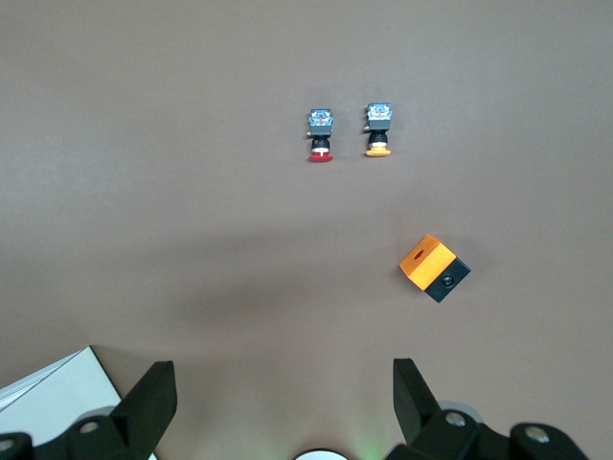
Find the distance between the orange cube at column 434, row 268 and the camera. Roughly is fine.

553 mm

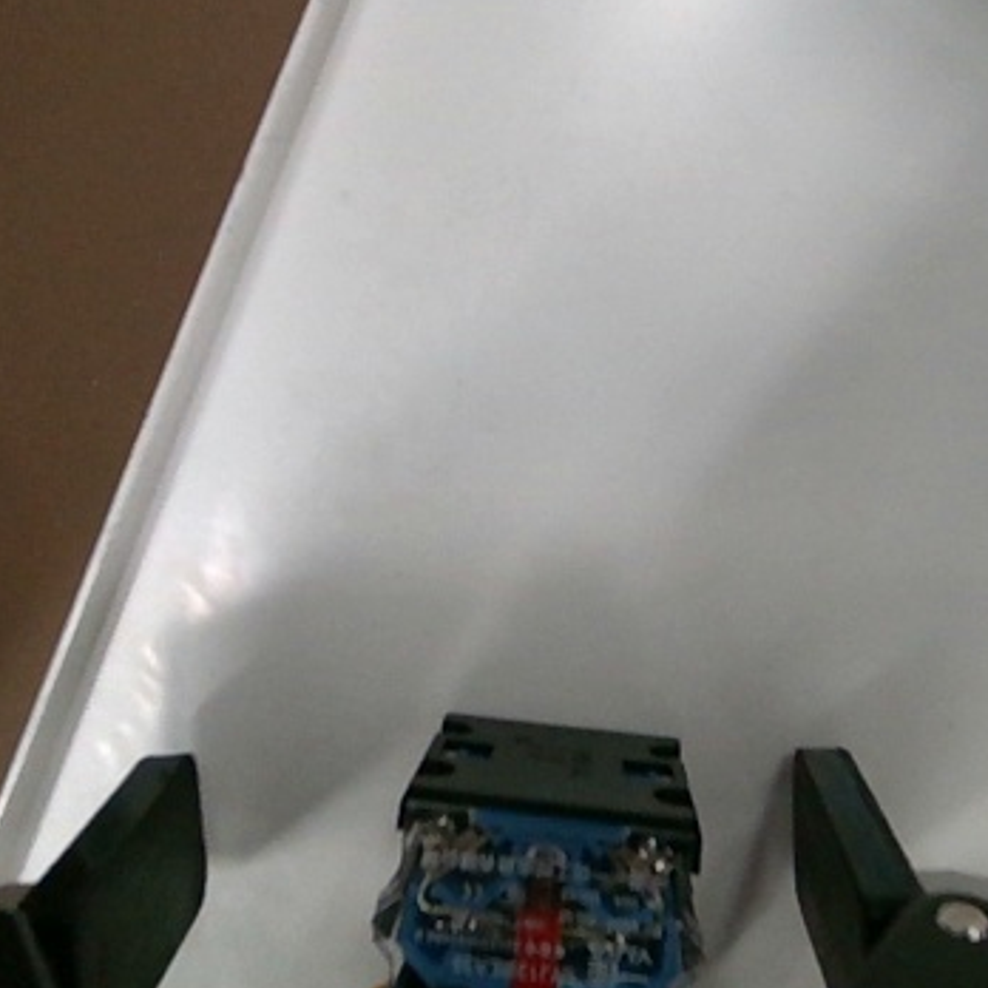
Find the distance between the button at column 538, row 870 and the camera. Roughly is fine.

129 mm

